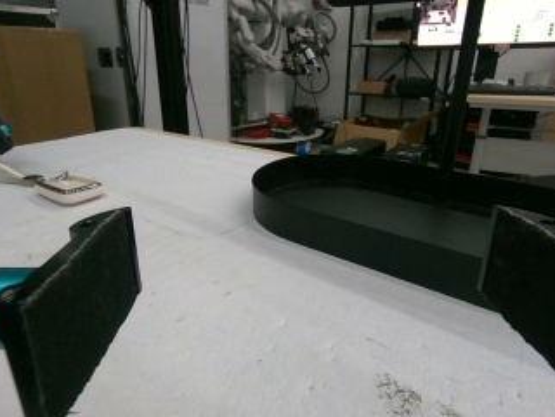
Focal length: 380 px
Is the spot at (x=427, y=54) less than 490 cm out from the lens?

yes

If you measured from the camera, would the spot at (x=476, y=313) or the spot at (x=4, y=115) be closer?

the spot at (x=476, y=313)

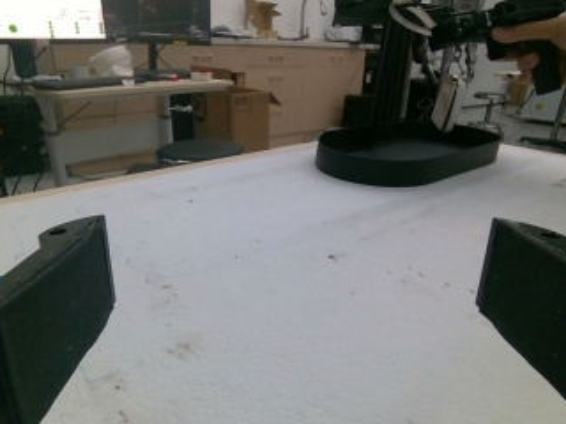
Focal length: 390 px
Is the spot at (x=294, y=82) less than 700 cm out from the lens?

yes

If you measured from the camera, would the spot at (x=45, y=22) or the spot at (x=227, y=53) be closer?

the spot at (x=45, y=22)

